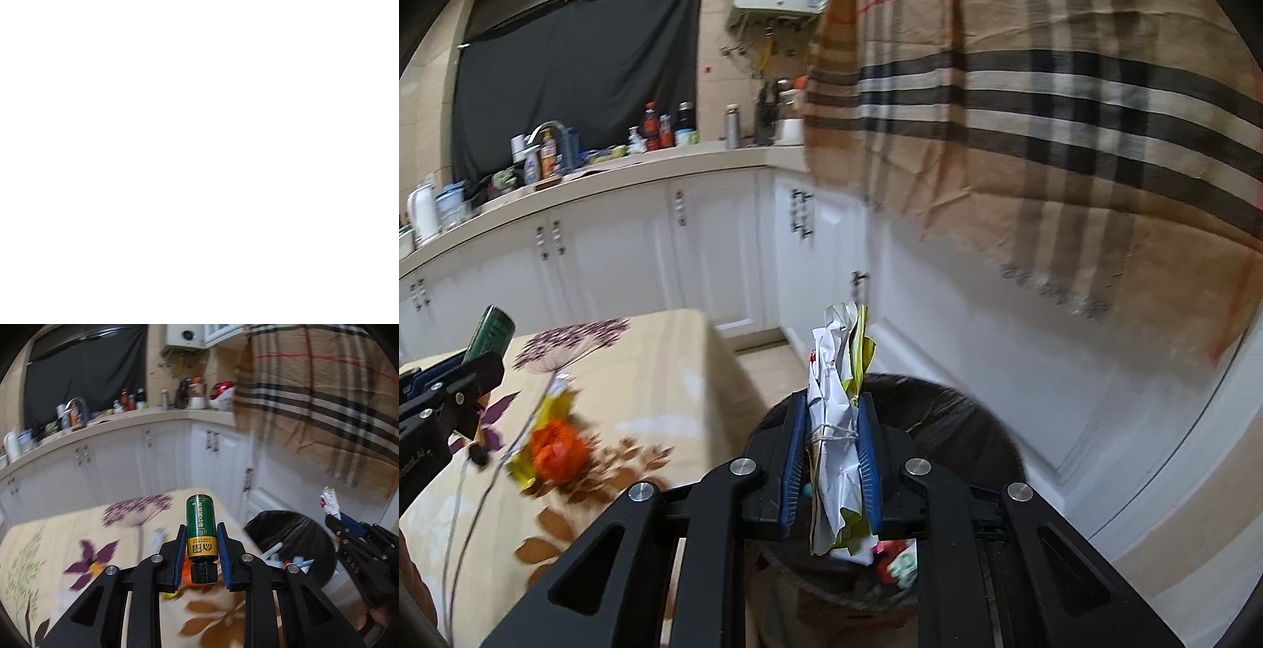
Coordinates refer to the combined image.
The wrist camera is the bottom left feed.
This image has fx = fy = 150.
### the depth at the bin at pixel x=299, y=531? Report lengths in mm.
390 millimeters

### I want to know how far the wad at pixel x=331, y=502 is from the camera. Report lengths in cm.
15.4 centimeters

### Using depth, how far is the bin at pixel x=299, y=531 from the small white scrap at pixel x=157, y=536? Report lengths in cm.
40.6 centimeters

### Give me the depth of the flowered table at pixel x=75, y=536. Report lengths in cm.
23.5 centimeters

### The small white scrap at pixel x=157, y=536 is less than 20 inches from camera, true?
yes

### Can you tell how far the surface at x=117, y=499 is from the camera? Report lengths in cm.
103.9 centimeters

